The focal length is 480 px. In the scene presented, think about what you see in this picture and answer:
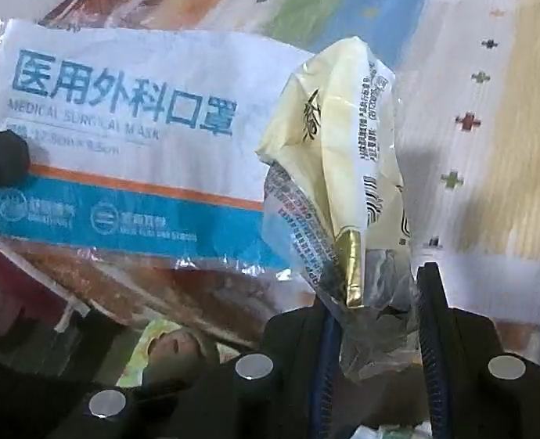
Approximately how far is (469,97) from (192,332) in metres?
0.52

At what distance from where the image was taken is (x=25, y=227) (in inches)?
6.42

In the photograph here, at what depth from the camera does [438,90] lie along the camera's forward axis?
38.5 centimetres

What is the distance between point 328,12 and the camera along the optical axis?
54.2 cm

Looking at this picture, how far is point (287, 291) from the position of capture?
1.171 ft

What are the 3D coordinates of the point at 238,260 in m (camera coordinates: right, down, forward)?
(-0.013, 0.017, 0.198)

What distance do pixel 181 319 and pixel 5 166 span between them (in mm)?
566

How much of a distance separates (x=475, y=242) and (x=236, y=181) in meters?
0.18

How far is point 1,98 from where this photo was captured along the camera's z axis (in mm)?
152

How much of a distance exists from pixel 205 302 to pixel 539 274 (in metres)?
0.29

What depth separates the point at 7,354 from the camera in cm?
85.3

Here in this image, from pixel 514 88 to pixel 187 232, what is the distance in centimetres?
30.4

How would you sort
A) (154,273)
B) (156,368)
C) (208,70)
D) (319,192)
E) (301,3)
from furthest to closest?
(156,368)
(301,3)
(154,273)
(208,70)
(319,192)

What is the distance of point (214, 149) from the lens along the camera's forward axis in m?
0.19

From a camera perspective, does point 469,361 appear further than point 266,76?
No

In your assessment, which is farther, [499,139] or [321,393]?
[499,139]

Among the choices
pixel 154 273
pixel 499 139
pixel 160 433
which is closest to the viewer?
pixel 160 433

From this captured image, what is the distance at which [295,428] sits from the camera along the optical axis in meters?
0.07

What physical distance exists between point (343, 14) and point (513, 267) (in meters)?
0.38

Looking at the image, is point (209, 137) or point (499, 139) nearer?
point (209, 137)

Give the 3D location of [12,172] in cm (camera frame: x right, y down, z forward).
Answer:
(-9.4, -1.3, 15.5)

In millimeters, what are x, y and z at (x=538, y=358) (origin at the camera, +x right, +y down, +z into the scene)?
(163, 93, 260)

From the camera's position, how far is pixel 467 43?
0.41 meters
